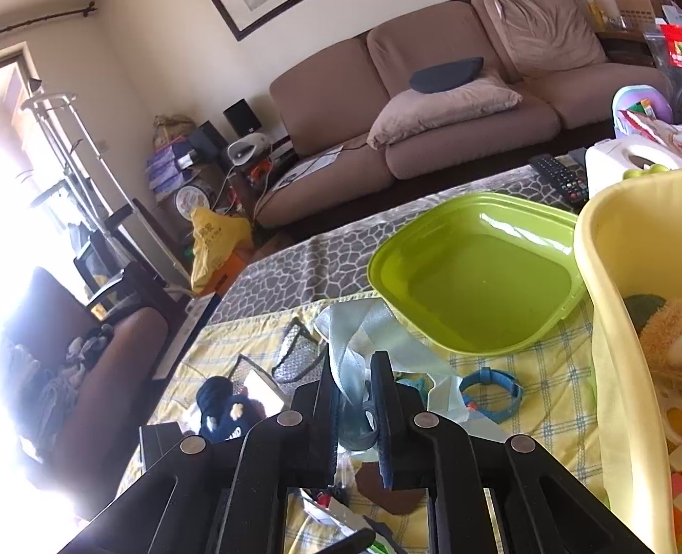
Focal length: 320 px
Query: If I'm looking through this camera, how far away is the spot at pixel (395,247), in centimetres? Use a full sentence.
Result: In camera coordinates, the spot at pixel (395,247) has a depth of 43.8 cm.
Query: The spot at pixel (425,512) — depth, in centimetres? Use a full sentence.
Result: Seen from the camera, the spot at pixel (425,512) lies at a depth of 19.1 cm.
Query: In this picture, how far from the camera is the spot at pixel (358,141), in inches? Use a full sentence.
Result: From the lens, the spot at pixel (358,141) is about 48.6 in away.
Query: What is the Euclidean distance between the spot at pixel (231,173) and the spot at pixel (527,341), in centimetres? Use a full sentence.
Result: The distance of the spot at pixel (231,173) from the spot at pixel (527,341) is about 137.9 cm.
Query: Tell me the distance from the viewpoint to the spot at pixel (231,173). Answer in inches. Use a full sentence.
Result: From where the picture was taken, the spot at pixel (231,173) is about 51.9 in away.
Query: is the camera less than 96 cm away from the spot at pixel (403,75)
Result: nope
